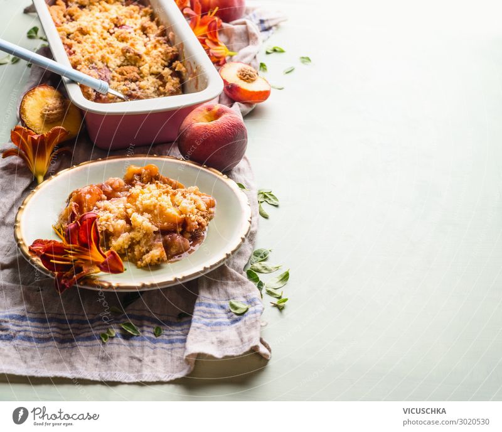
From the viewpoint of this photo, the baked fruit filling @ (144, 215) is 33.4 inches away.
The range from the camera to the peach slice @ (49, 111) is 38.7 inches.
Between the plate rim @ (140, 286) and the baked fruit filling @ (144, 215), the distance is 3.1 inches.
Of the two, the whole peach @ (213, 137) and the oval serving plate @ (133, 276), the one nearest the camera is the oval serving plate.
